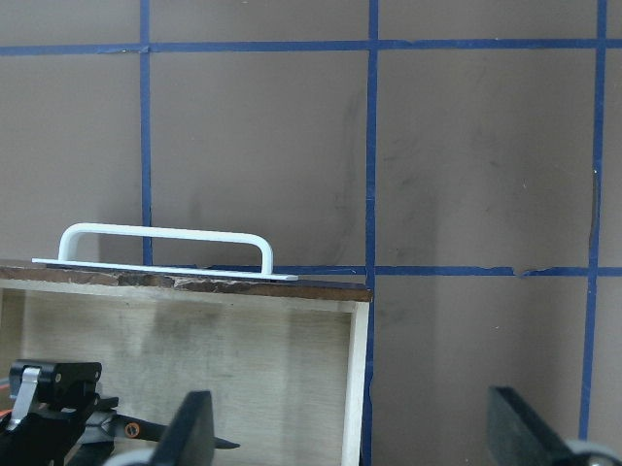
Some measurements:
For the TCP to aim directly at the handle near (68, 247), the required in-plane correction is 21.3cm to the left and 2.8cm up.
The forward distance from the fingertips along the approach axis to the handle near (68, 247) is 21.2cm.
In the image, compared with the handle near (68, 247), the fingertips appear lower.
